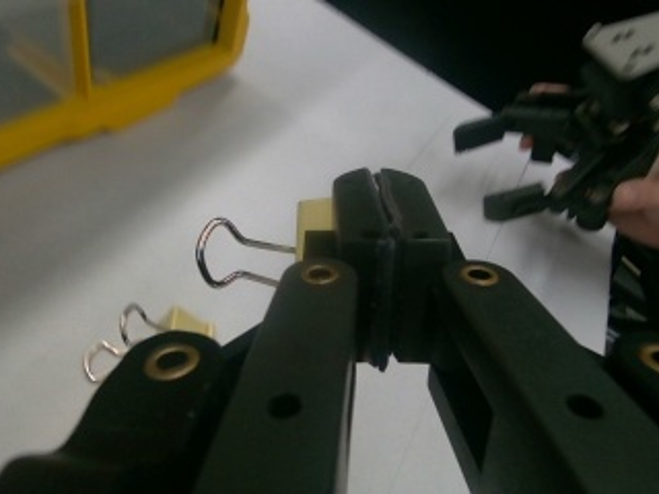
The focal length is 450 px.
How far does the camera sit from the small yellow binder clip at (316, 225)? [centimetres] Tell me briefly.
The distance between the lens and the small yellow binder clip at (316, 225) is 10.9cm.
How far off is point (116, 81) from whoever took this picture? [centimetres] Tell me briefly.
From where the picture was taken, point (116, 81) is about 28.4cm away.
Report the point-to-point distance between the small yellow binder clip at (316, 225) and point (563, 274). [centimetres] Tell me briefly.
Taking depth into account, the small yellow binder clip at (316, 225) and point (563, 274) are 32.8cm apart.
